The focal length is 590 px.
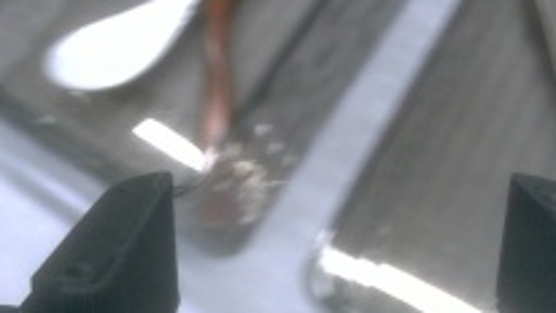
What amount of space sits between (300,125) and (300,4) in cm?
6.5

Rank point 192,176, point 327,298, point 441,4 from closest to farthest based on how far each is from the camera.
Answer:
point 327,298, point 192,176, point 441,4

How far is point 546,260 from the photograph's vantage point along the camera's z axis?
0.086 metres

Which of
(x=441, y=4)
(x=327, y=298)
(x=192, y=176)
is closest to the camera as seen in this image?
(x=327, y=298)

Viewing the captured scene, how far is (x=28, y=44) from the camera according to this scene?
0.296 meters

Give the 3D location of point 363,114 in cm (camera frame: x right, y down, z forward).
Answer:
(3.7, -1.8, 25.8)

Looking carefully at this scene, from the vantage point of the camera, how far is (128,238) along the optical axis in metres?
0.077

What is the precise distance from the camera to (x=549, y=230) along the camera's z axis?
8.6 cm

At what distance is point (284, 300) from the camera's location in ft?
0.752

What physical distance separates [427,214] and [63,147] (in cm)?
16.4

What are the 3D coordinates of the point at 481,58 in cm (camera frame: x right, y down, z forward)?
(9.1, -4.4, 26.2)

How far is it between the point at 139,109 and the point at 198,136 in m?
0.033

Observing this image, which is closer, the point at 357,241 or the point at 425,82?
the point at 357,241

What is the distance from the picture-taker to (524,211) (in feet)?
0.303

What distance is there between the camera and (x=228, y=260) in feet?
0.782

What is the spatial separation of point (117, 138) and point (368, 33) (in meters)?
0.124

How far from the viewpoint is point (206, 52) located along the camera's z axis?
0.907 ft

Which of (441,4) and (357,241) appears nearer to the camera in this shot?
(357,241)

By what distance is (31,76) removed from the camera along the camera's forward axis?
0.287m

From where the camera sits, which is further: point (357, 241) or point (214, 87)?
point (214, 87)

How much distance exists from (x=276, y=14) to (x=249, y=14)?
0.013 metres

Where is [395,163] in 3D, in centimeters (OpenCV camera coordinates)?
(4.9, 0.3, 24.6)

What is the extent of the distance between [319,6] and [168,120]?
0.090 metres
